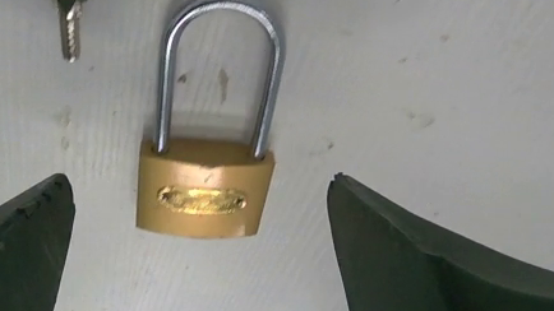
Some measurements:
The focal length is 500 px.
forward gap from fingertips along the gripper's axis to the padlock seen at 202,188 ... 3.2 centimeters
